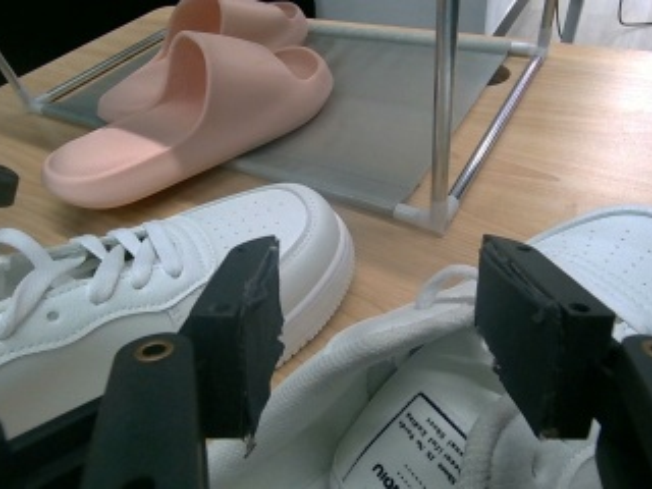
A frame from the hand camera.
* **point (66, 216) distance from lens:** 14.1 inches
* **point (221, 400) camera range:** 3.0 inches
* **point (221, 400) distance from point (367, 123):** 13.1 inches
* **lens-to-point (624, 131) distance:** 12.8 inches
